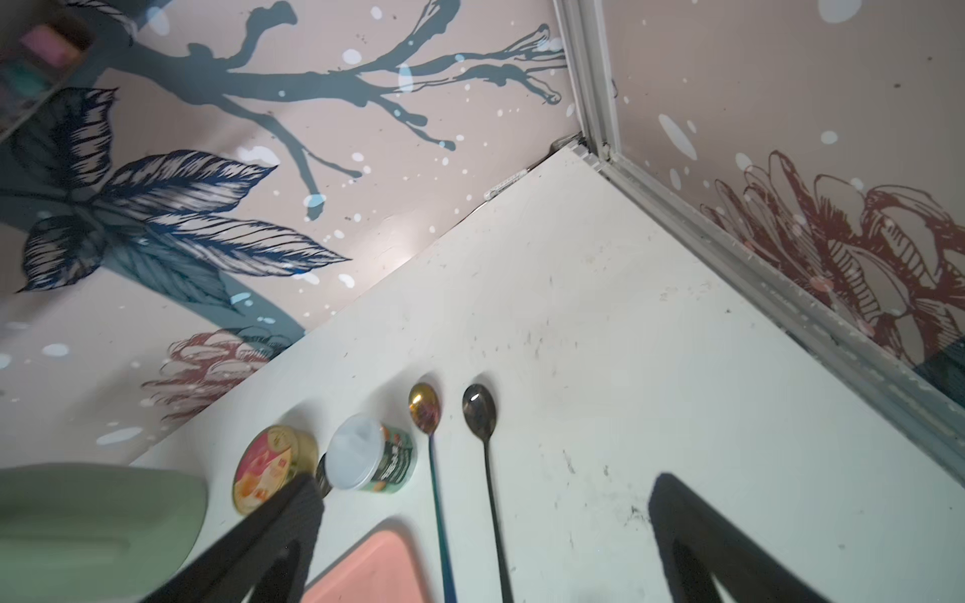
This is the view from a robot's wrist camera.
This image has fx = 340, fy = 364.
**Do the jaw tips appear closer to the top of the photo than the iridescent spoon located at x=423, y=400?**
No.

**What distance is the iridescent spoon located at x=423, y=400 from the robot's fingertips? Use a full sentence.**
Right now, the iridescent spoon located at x=423, y=400 is 30.6 centimeters from the gripper tips.

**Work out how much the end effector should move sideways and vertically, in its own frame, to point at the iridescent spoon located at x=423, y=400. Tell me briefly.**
Move the gripper 7.1 centimeters left and 18.3 centimeters down.

